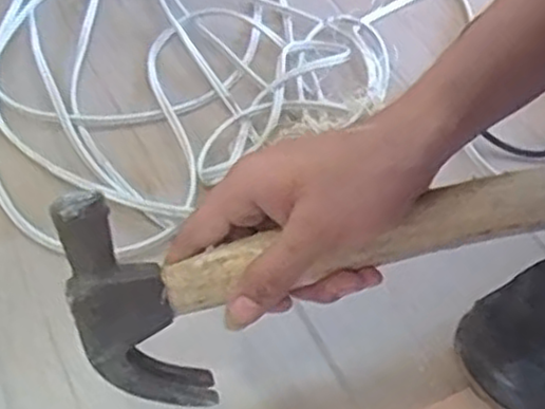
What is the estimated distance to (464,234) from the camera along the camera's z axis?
0.42 m

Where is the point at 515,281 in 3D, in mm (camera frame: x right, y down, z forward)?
(173, 55, 541)

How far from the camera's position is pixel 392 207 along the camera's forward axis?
390mm

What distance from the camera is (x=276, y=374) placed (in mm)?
519

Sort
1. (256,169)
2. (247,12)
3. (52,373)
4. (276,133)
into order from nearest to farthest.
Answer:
(256,169) < (52,373) < (276,133) < (247,12)

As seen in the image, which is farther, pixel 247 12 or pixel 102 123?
pixel 247 12

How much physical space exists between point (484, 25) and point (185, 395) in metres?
0.26

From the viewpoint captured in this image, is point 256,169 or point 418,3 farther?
point 418,3

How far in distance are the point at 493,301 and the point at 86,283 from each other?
0.931 feet

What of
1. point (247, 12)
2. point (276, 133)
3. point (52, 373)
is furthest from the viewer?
point (247, 12)

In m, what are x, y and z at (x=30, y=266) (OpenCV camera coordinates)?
(-0.177, 0.046, 0.577)

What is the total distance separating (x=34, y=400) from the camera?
0.51 m

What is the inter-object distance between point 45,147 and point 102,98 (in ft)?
0.27

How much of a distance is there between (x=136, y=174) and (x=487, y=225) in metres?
0.32

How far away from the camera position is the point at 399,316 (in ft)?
1.79

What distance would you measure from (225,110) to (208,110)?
0.63 inches

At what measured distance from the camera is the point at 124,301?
39.6cm

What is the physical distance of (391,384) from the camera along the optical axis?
0.53 metres

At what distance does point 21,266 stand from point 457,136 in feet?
1.11

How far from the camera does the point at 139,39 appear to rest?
77.6cm

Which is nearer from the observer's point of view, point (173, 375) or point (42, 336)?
point (173, 375)

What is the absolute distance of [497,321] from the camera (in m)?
0.51

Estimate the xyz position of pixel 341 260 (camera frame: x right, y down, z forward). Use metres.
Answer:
(0.037, 0.030, 0.413)
